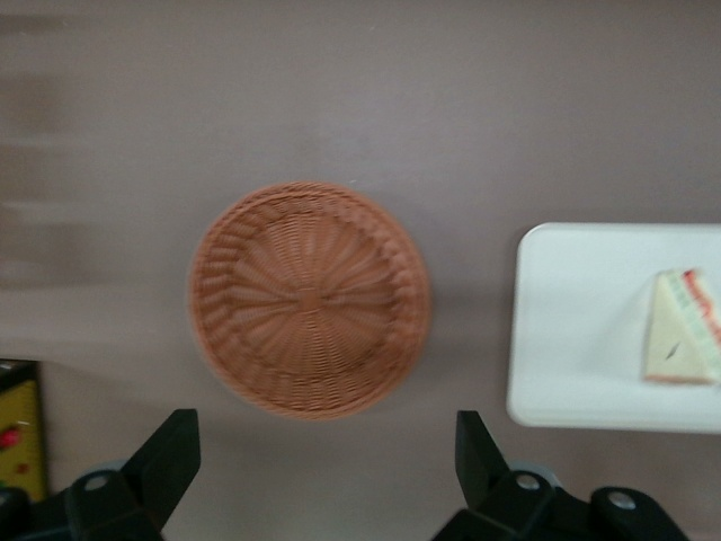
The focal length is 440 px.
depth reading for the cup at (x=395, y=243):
cup not found
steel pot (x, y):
no steel pot in view
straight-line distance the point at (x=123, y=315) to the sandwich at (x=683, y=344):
74 centimetres
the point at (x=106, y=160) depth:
57 centimetres
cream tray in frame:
1
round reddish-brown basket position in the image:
(x=306, y=298)
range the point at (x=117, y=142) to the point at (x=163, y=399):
35 centimetres
